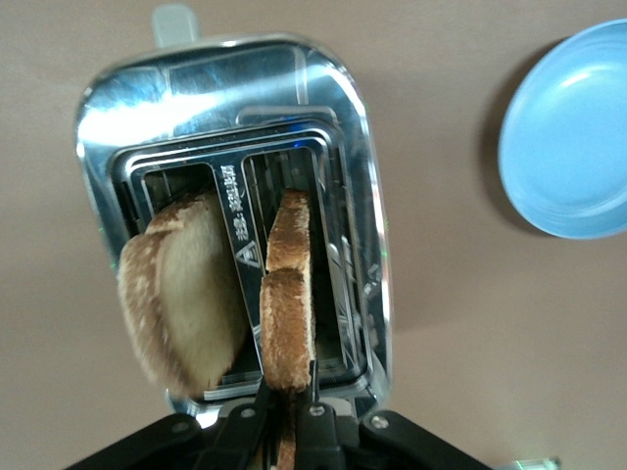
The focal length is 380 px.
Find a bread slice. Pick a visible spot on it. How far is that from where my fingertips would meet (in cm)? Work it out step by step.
Where the fingertips would meet: at (292, 382), depth ≈ 16.4 cm
Bread slice: at (186, 317), depth ≈ 18.6 cm
Ahead = object depth − fingertip depth = 18.6 − 16.4 = 2.2 cm
Right of the fingertips ≈ -5.4 cm
Down from the fingertips ≈ -2.4 cm
Total distance = √(ahead² + right² + down²) = √(2.2² + (-5.4)² + (-2.4)²) = 6.3 cm
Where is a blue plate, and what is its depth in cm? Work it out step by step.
Position in the image: (562, 146)
Edge pixels: (562, 42), (562, 236)
Size in the image = 236 − 42 = 194 px
Physical size ≈ 18.4 cm
Distance from the camera = focal length × physical size / size in the image = 380 × 18.4 / 194 = 36.0 cm
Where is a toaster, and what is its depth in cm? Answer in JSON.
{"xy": [247, 117], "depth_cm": 18.3}
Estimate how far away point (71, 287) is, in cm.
40.4
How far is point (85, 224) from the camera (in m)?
0.382
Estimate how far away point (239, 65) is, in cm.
17.6
